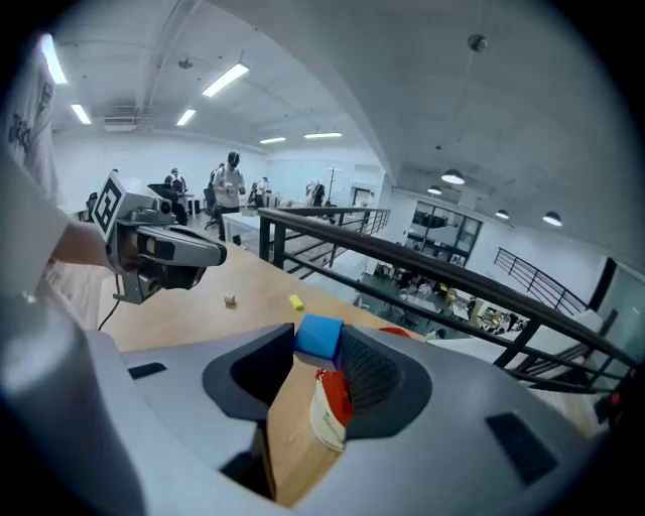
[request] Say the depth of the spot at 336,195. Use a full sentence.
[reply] The estimated depth of the spot at 336,195 from the camera is 17.0 feet.
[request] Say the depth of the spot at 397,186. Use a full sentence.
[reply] The estimated depth of the spot at 397,186 from the camera is 19.5 feet.
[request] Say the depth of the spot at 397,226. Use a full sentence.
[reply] The estimated depth of the spot at 397,226 from the camera is 20.9 feet.
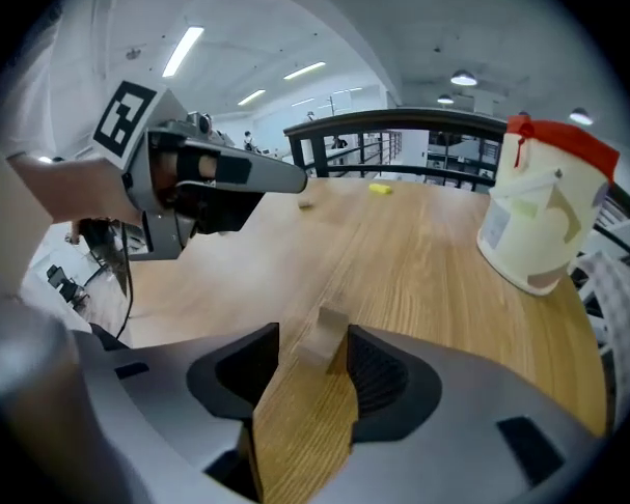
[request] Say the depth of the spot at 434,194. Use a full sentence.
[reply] The estimated depth of the spot at 434,194 from the camera is 1.3 feet.
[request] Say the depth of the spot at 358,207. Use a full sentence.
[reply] The estimated depth of the spot at 358,207 from the camera is 1.3 feet.
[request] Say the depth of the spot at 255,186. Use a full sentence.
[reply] The estimated depth of the spot at 255,186 from the camera is 0.4 feet.
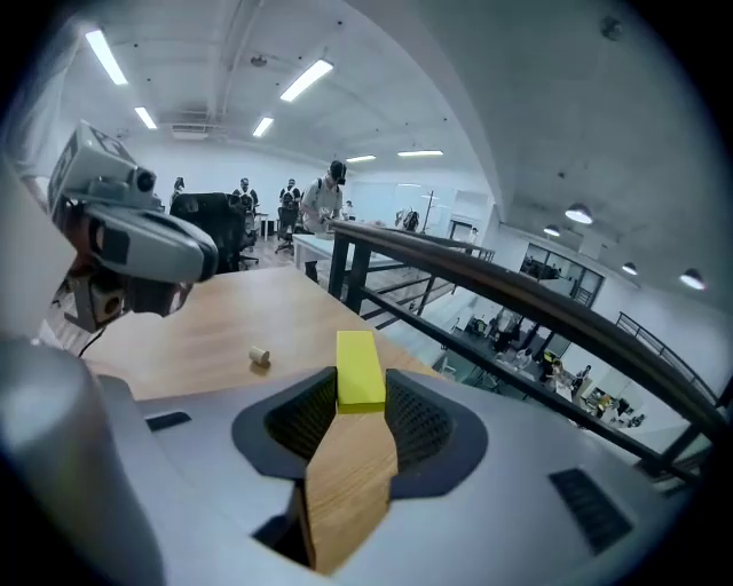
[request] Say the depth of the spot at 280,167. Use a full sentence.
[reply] The estimated depth of the spot at 280,167 from the camera is 15.0 feet.
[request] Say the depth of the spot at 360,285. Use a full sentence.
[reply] The estimated depth of the spot at 360,285 from the camera is 2.3 feet.
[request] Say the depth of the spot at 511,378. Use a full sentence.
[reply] The estimated depth of the spot at 511,378 from the camera is 1.1 feet.
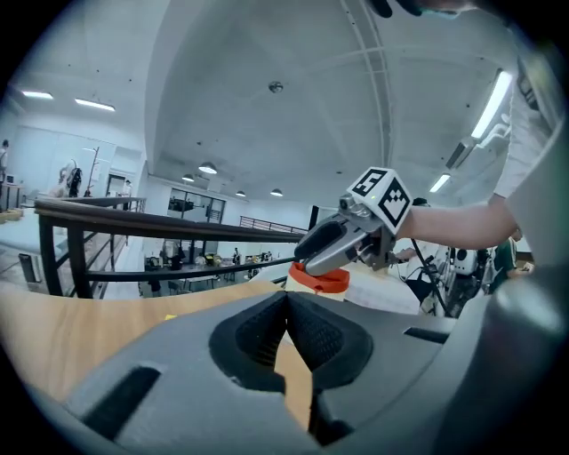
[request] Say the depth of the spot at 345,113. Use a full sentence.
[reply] The estimated depth of the spot at 345,113 from the camera is 7.3 feet.
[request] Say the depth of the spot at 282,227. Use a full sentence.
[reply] The estimated depth of the spot at 282,227 from the camera is 21.3 feet.
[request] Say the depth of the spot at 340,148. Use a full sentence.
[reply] The estimated depth of the spot at 340,148 from the camera is 11.4 feet.
